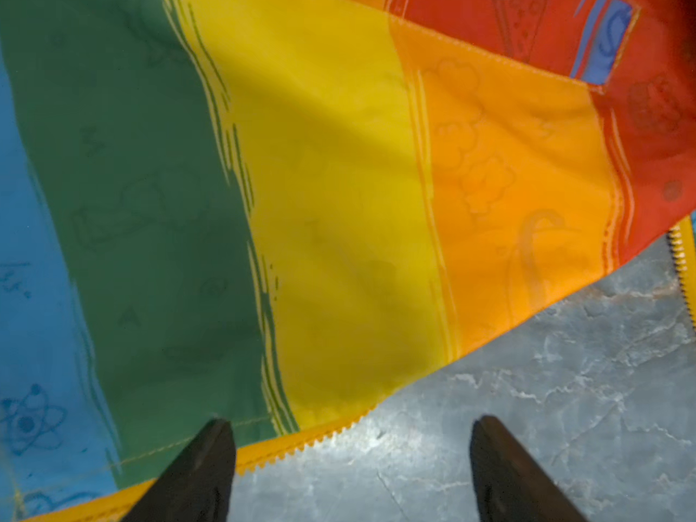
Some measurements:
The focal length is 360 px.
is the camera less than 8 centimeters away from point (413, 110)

No

